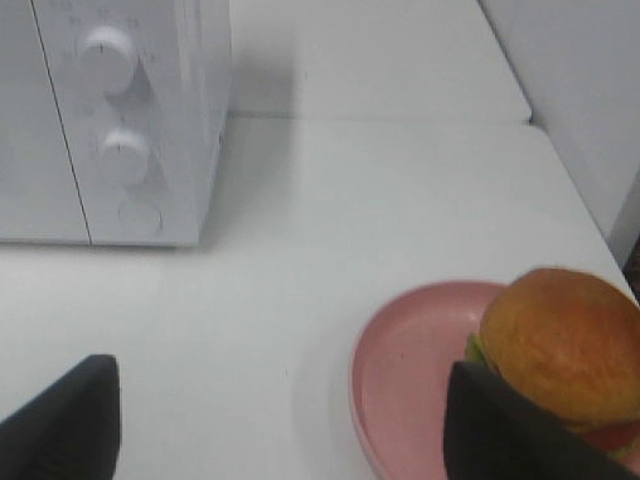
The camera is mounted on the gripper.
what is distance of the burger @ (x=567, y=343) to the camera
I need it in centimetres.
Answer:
33.2
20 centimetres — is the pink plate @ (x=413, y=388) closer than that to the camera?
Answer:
no
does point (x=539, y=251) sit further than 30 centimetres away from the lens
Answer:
yes
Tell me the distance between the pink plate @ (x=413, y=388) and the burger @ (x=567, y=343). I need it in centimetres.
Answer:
13.3
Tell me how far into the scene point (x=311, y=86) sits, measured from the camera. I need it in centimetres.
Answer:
74.7
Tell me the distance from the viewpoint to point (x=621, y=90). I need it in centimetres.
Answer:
54.7
